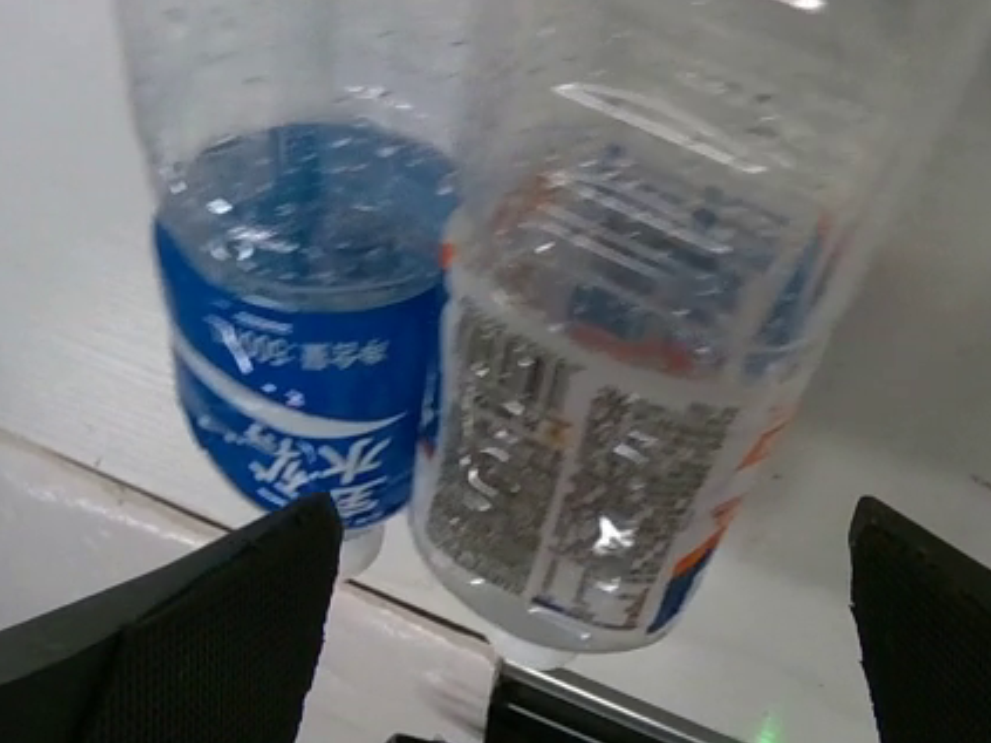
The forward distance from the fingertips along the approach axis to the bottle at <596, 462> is 1 cm.
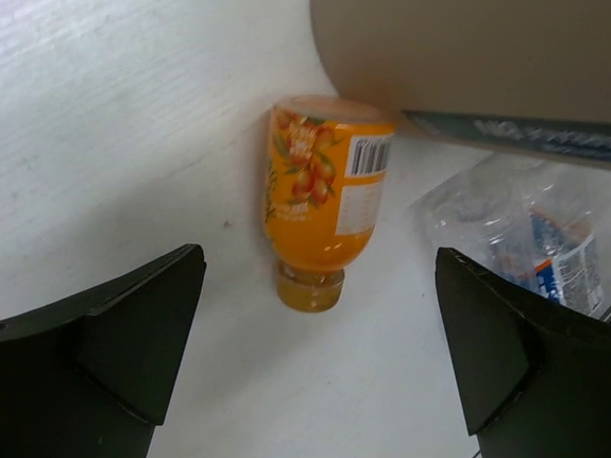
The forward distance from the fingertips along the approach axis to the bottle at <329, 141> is 6 cm.
